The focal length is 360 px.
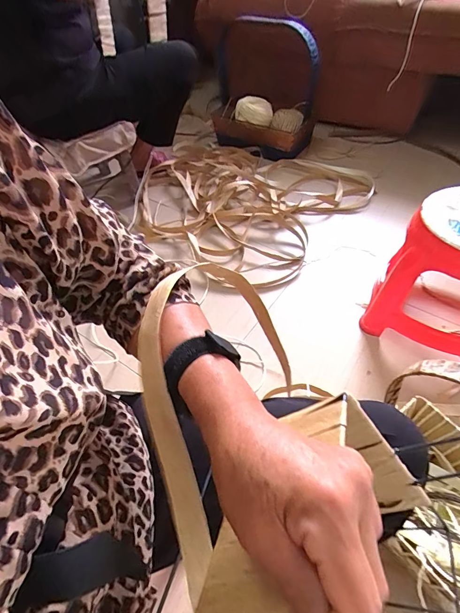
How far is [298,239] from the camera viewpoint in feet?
4.00

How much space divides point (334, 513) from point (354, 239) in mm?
1181

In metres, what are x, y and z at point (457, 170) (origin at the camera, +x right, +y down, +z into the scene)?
(0.998, -0.595, 1.562)

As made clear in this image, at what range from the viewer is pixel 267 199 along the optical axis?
1.39m

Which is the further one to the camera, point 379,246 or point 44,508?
point 379,246

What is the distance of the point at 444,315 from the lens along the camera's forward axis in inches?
39.77

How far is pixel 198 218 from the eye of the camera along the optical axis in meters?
1.33

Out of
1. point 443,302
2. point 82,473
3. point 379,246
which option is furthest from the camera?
point 379,246

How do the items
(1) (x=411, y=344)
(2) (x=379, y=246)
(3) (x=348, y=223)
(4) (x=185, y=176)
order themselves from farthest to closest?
1. (4) (x=185, y=176)
2. (3) (x=348, y=223)
3. (2) (x=379, y=246)
4. (1) (x=411, y=344)

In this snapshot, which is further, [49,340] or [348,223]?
[348,223]

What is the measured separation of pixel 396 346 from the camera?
0.94 metres

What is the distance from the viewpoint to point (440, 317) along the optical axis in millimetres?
1012

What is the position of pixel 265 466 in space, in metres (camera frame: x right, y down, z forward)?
(0.018, 0.083, 0.185)

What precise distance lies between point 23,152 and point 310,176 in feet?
4.74

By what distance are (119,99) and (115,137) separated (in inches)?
6.12

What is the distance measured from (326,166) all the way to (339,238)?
0.46 meters

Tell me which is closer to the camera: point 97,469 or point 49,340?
point 49,340

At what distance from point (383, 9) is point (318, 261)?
1.03 metres

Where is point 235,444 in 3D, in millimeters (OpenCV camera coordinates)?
(3, 78, 202)

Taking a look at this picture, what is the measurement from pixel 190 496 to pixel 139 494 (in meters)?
0.10

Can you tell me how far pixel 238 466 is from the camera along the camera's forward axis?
19.4 cm

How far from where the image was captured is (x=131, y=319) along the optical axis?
1.002 ft

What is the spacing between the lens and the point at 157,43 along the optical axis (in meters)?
1.23
